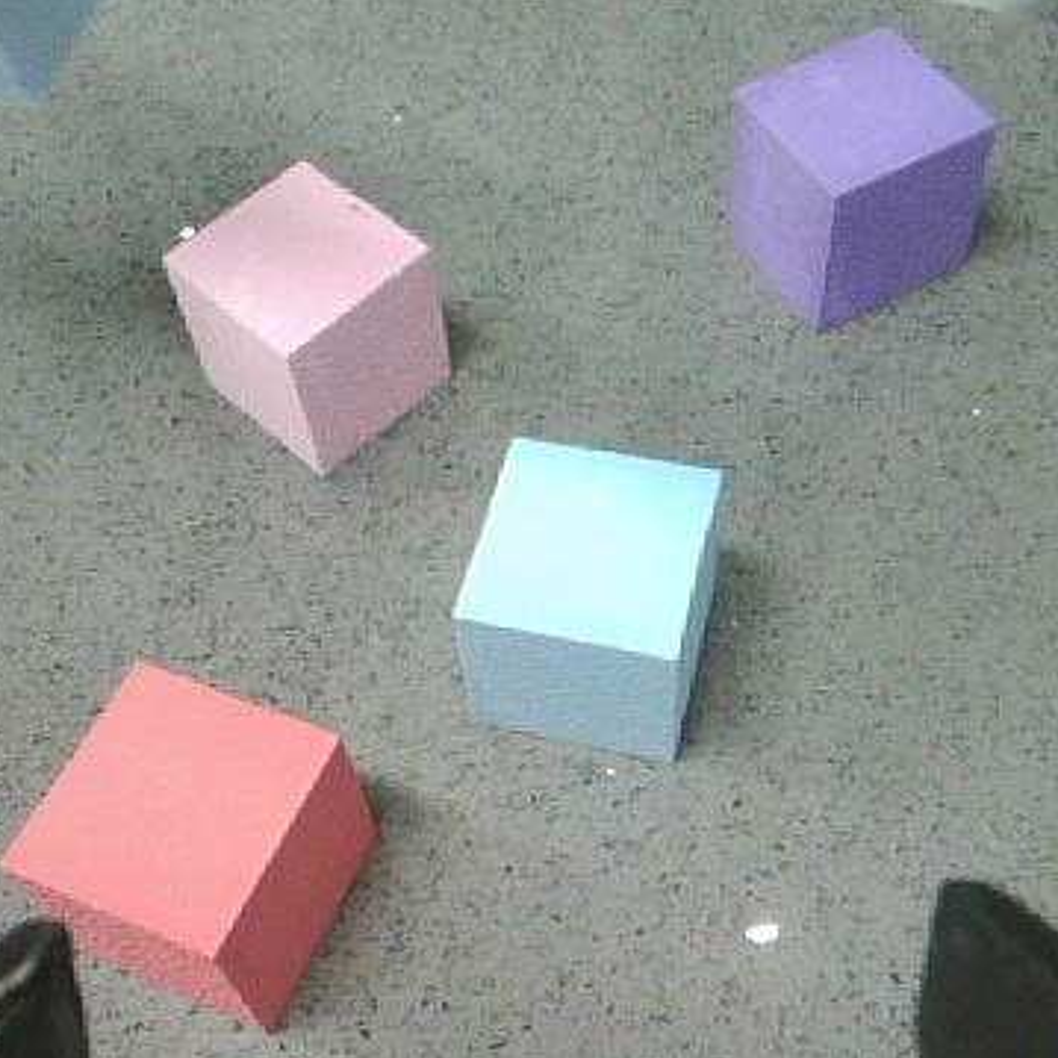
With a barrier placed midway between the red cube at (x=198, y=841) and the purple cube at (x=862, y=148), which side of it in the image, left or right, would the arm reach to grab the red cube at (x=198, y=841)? left
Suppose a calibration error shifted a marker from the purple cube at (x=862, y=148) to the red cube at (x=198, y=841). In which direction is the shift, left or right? left
